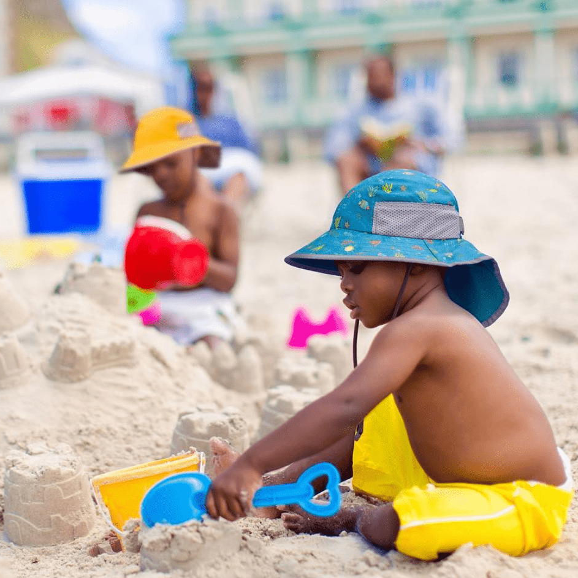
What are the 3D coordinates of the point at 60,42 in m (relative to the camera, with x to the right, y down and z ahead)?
(-11.11, -11.98, 39.42)

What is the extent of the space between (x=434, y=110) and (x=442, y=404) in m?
4.22

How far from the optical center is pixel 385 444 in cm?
182

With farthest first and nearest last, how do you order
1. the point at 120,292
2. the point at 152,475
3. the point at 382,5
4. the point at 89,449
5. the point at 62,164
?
1. the point at 382,5
2. the point at 62,164
3. the point at 120,292
4. the point at 89,449
5. the point at 152,475

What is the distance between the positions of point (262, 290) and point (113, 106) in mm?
20745

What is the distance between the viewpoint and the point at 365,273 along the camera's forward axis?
5.20ft

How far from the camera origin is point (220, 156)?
3.22 m

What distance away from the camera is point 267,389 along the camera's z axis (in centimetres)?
277

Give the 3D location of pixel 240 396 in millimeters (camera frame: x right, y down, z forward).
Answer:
(-160, 357, 2697)

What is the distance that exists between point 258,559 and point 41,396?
98 centimetres

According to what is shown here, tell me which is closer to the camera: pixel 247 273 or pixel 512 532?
pixel 512 532

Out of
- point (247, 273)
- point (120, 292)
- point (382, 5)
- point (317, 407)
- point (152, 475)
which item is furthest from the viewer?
point (382, 5)

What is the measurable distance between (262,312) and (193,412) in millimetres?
1866

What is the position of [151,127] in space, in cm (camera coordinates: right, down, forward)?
(-49, -58, 290)

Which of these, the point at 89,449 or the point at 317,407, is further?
the point at 89,449

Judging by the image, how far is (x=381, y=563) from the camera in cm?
148

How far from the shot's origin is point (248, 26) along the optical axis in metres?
19.2

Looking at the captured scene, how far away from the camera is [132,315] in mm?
2924

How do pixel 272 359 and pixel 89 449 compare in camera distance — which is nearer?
pixel 89 449

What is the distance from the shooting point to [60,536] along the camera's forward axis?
5.96 feet

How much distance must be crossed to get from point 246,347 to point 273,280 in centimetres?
205

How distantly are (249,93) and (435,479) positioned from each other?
1882 cm

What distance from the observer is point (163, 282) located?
2766 millimetres
